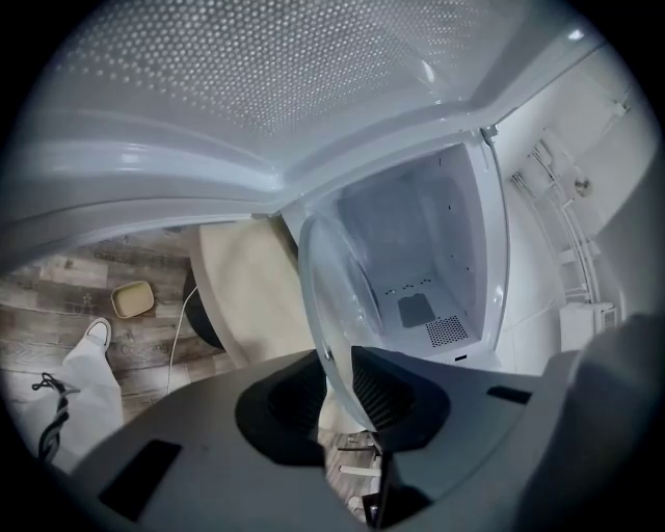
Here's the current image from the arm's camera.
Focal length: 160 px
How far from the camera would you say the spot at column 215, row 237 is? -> about 115 mm
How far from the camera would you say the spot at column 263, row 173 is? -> about 91 mm
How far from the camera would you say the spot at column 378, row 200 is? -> about 372 mm
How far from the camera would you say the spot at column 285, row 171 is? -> about 103 mm
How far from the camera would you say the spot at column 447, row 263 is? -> about 313 mm
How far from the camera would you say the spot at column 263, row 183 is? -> about 94 mm
